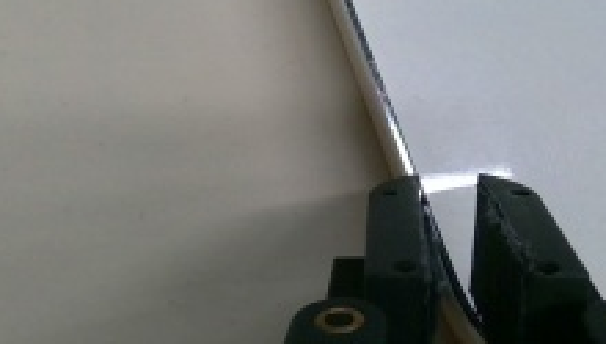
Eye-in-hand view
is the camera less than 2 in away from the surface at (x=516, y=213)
no
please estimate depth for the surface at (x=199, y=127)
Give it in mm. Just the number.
132
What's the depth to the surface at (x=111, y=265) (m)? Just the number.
0.113
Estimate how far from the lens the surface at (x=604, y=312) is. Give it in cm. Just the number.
6.4
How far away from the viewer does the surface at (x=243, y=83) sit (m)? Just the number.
0.140
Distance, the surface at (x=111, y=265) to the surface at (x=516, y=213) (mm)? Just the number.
72
